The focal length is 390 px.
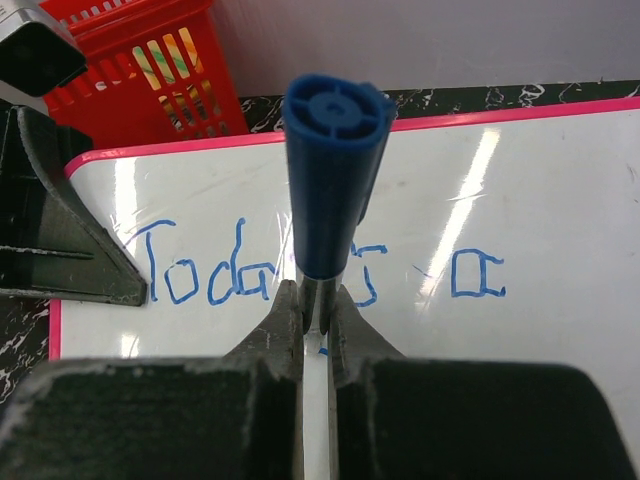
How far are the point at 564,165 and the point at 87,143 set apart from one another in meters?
0.275

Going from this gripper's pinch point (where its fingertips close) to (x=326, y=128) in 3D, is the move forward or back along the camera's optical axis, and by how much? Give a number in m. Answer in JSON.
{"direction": "back", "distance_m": 0.103}

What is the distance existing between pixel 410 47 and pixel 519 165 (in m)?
0.414

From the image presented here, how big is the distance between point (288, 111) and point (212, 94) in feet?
1.375

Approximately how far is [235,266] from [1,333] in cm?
43.7

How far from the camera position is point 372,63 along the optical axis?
57.7 centimetres

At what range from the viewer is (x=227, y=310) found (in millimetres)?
202

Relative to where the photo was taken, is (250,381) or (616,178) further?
(616,178)

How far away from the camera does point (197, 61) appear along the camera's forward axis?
38.9 centimetres

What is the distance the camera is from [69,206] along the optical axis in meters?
0.204

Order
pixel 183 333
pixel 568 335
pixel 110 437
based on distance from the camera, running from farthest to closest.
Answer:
pixel 183 333
pixel 568 335
pixel 110 437

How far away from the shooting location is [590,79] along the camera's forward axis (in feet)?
1.591

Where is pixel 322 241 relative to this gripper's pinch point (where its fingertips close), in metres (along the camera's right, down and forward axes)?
(0.001, -0.020, -0.081)

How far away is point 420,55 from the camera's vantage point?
543mm

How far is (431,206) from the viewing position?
0.668 feet

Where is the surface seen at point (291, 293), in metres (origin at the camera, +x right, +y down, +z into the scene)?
(-0.011, 0.017, 0.133)

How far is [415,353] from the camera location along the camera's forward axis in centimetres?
19.0

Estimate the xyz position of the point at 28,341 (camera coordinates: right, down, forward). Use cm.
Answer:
(-33.7, 11.1, 44.1)

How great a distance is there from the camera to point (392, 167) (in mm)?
209

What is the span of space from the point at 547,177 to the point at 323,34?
479 mm

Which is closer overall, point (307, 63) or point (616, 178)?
point (616, 178)

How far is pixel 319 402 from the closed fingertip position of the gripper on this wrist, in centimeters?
8.0

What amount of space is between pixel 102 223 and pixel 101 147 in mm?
241

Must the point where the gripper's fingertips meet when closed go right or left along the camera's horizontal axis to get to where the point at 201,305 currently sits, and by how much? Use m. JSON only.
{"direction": "left", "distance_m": 0.062}

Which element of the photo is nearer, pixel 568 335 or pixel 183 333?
pixel 568 335

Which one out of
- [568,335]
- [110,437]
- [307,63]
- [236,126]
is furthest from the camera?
[307,63]

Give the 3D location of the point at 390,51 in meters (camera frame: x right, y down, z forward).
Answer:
(0.094, -0.274, 0.554)
